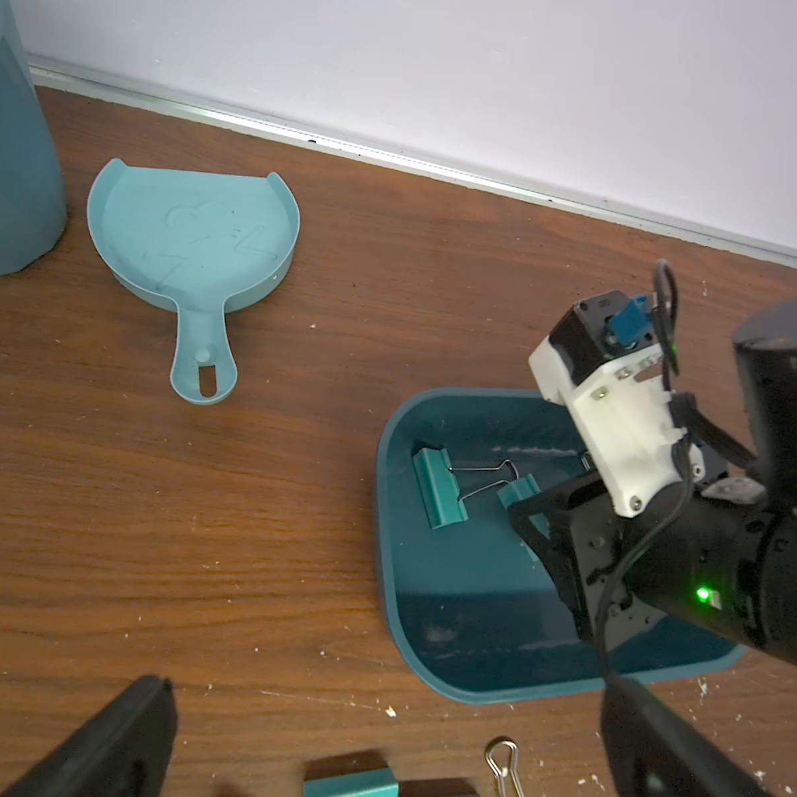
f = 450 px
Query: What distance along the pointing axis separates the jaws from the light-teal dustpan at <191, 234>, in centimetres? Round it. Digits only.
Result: 30
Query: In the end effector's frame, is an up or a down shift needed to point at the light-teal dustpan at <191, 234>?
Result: up
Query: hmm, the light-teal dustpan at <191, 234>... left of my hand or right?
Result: left
